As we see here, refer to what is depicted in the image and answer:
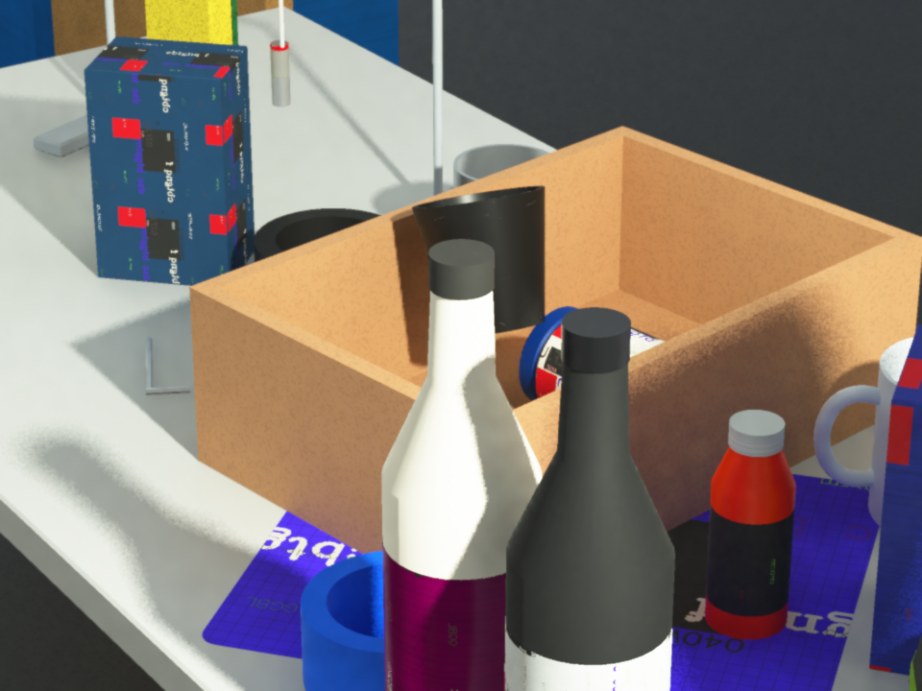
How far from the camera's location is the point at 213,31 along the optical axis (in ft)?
6.560

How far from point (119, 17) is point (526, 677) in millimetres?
2144

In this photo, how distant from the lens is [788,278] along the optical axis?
1.729 m

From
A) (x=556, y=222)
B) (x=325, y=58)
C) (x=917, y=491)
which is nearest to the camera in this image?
(x=917, y=491)

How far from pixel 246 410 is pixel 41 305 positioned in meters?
0.313

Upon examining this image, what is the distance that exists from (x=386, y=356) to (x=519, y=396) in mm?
90

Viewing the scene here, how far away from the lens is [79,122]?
2.116m

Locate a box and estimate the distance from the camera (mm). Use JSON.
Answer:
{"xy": [170, 159], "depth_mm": 1826}

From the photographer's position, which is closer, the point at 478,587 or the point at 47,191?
the point at 478,587

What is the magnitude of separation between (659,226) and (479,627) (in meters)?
0.617

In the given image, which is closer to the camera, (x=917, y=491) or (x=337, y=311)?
(x=917, y=491)

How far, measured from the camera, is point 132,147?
1.827 metres

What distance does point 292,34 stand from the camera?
2.339 metres

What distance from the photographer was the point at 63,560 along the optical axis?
1.538m

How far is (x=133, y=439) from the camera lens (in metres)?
1.664

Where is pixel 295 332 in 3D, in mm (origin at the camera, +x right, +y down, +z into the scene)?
(-97, -8, 1528)

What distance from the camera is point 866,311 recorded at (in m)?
1.632

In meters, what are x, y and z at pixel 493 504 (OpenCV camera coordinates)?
(0.015, 0.074, 1.214)
